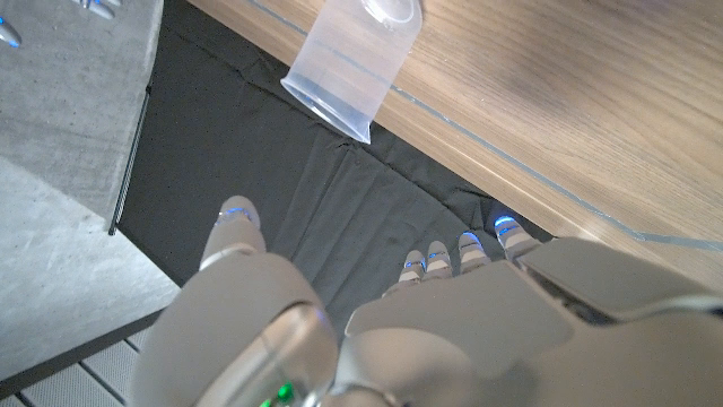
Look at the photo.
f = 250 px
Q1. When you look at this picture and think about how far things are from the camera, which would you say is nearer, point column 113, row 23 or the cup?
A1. The cup

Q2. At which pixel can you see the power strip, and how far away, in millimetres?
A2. No power strip in this image

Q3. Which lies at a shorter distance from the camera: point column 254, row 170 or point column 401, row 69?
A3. Point column 401, row 69

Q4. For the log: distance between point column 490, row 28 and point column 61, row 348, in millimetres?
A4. Roughly 1481 millimetres

